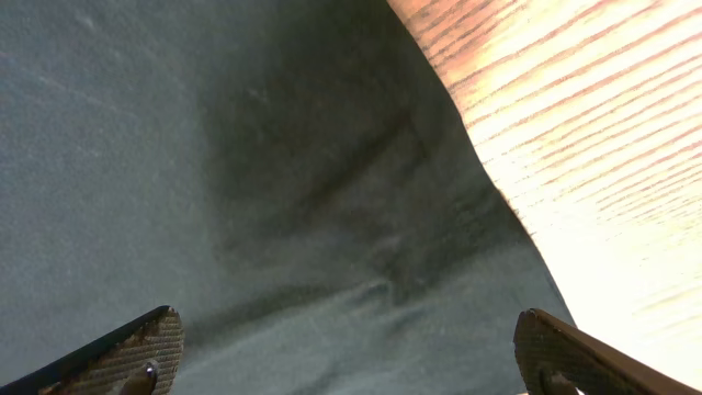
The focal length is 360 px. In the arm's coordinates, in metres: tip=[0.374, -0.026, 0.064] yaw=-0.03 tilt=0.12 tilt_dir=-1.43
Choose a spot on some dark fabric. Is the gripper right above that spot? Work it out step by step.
Dark fabric: pixel (245, 182)
Where the gripper would land: (345, 192)
Error right in the picture ≈ -0.043 m
Error up in the picture ≈ 0.004 m
Picture right, in the arm's axes = (cos(yaw), sin(yaw)) = (cos(-0.03), sin(-0.03)) = (1.000, -0.030)
Picture up, in the arm's axes = (-sin(yaw), cos(yaw)) = (0.030, 1.000)
Move = error right × picture right + error up × picture up = -0.043 × (1.000, -0.030) + 0.004 × (0.030, 1.000) = (-0.043, 0.005) m
Goal = tip + move = (0.374, -0.026) + (-0.043, 0.005) = (0.331, -0.021) m
Length of the move = √((-0.043)² + 0.005²) = 0.043 m
Lined up (within 0.02 m)? 0.043 ≥ 0.02, so no
